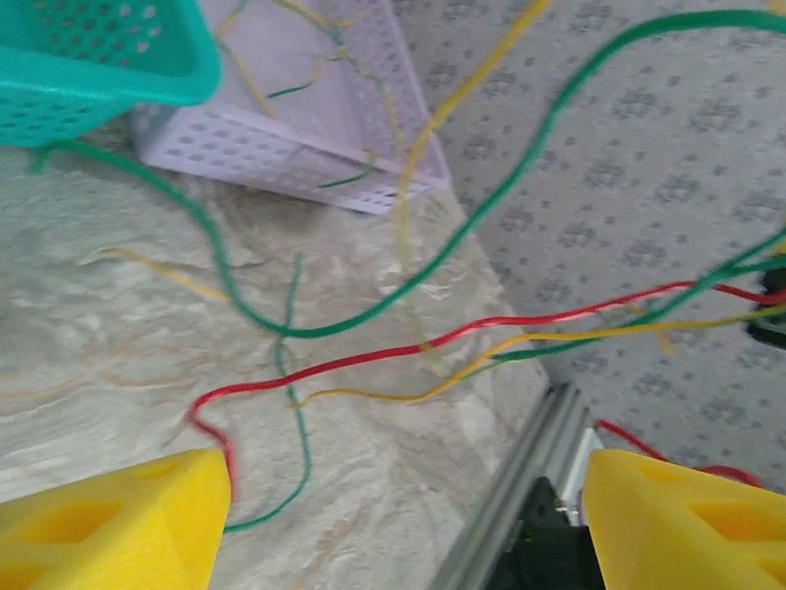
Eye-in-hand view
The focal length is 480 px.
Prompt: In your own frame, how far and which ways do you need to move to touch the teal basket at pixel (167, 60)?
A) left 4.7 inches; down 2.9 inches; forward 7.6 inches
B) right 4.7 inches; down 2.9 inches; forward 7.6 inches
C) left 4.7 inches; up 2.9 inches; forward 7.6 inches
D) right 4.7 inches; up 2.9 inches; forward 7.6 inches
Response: C

